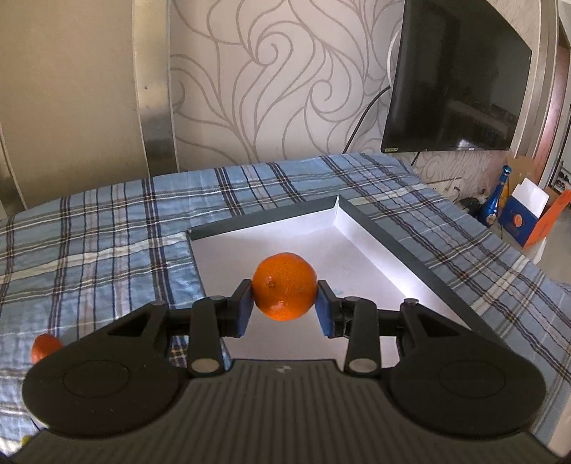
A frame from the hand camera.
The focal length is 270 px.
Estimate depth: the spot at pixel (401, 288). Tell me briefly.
The depth of the spot at pixel (401, 288) is 9.2 inches.
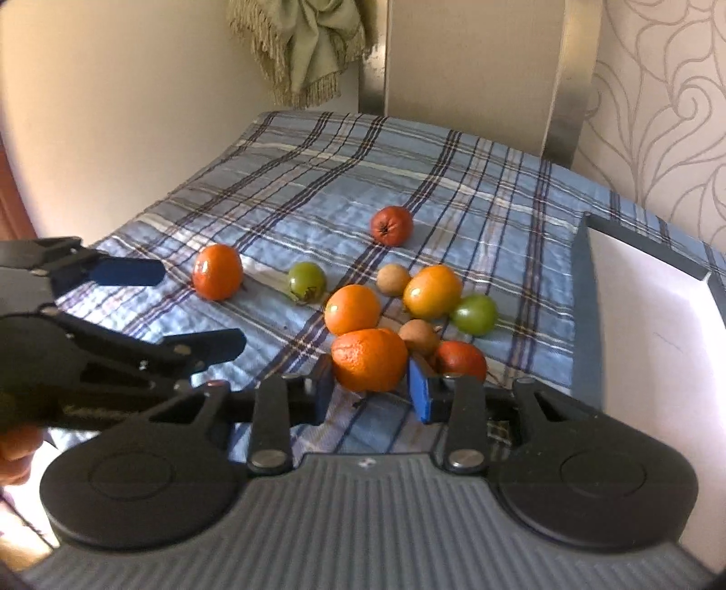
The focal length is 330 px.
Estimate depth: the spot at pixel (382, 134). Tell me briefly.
The depth of the spot at pixel (382, 134) is 16.8 inches.
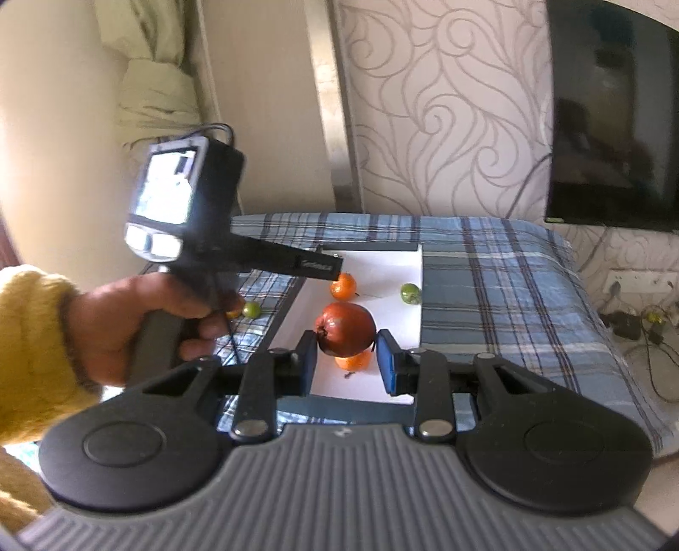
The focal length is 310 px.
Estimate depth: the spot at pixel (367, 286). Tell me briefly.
The depth of the spot at pixel (367, 286) is 18.6 inches.
